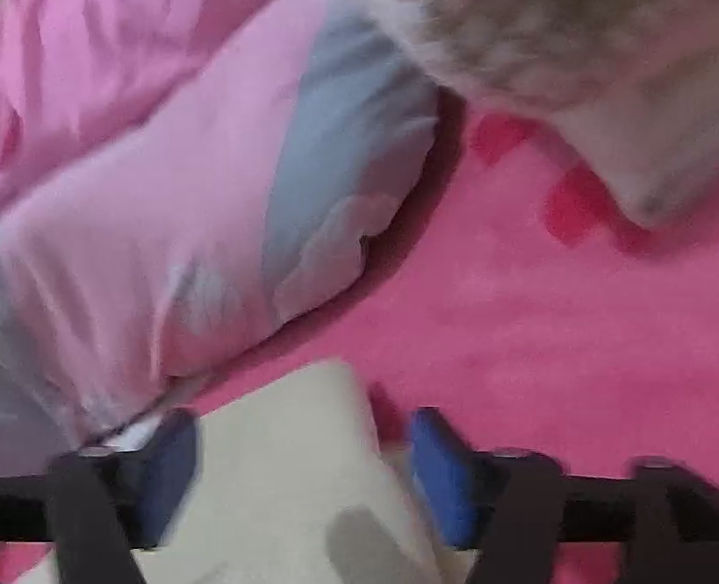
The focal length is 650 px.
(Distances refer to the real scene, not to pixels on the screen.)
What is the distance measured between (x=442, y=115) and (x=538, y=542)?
32.8 centimetres

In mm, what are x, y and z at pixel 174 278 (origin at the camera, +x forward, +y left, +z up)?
(365, 105, 7)

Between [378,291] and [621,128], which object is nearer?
[621,128]

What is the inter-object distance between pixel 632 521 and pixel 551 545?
16 millimetres

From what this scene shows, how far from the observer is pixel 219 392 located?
1.237 feet

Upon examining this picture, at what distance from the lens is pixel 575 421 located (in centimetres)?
19.8

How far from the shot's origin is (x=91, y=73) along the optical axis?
0.41 metres

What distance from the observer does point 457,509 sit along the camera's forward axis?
97 mm

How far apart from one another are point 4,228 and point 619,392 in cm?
37.8

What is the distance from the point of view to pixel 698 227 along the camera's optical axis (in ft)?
0.66

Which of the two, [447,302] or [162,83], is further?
[162,83]

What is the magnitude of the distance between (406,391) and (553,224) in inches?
3.57

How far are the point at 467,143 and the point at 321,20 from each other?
0.11 m

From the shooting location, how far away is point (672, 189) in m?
0.21

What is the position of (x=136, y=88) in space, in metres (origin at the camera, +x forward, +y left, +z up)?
(0.411, 0.149, 0.138)

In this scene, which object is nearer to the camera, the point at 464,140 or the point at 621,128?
the point at 621,128

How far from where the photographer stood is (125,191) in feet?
1.17

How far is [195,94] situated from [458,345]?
8.20 inches

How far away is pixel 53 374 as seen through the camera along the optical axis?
1.488 ft

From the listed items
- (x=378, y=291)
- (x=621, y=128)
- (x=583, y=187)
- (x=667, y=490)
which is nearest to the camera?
(x=667, y=490)

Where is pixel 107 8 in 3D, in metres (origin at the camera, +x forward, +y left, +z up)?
(0.422, 0.181, 0.207)

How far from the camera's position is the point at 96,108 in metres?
0.41

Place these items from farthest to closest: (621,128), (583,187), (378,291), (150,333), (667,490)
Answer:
(150,333)
(378,291)
(583,187)
(621,128)
(667,490)
